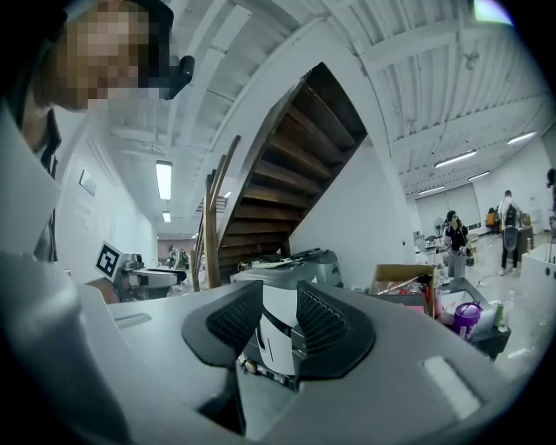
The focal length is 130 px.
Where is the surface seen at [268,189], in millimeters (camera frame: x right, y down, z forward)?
(-125, -317, 1462)

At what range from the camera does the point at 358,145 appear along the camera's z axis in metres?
1.48

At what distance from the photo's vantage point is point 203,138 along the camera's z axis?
4.348 ft

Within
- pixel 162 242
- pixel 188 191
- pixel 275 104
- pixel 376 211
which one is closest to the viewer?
pixel 275 104

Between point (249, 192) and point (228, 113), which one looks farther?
point (249, 192)

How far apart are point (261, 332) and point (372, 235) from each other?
162.1 centimetres

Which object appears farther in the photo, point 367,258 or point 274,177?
point 367,258

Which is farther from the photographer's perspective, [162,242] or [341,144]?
[162,242]

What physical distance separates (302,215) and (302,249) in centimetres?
56.0

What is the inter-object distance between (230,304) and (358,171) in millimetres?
1988

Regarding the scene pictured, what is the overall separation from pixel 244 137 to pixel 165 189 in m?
1.57

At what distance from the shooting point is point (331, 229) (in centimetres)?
183.7

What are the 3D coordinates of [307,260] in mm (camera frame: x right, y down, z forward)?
(320, 484, 1436)

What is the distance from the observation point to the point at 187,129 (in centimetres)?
90.5

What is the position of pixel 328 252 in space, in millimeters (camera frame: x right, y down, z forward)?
(601, 419, 1500)

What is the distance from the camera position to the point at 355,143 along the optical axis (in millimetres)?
1485

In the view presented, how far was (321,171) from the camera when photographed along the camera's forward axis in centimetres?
156.5

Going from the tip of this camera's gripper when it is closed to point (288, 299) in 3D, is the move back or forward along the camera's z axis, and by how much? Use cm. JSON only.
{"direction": "forward", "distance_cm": 67.4}

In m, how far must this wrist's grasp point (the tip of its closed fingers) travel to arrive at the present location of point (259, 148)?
1.08

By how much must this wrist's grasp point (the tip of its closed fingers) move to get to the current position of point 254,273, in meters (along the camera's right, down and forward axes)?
(-0.183, 0.387, 0.877)

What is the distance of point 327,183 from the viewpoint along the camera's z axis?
183.8 centimetres

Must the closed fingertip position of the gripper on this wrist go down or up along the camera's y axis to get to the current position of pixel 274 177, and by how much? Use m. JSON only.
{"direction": "up", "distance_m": 0.453}

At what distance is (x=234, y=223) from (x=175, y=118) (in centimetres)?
128.2

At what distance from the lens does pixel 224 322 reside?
56 millimetres

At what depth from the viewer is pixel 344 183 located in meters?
1.70

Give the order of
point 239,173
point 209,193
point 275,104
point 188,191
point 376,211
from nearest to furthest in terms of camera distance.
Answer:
point 275,104 < point 239,173 < point 376,211 < point 209,193 < point 188,191

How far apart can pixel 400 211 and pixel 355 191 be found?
2.103 ft
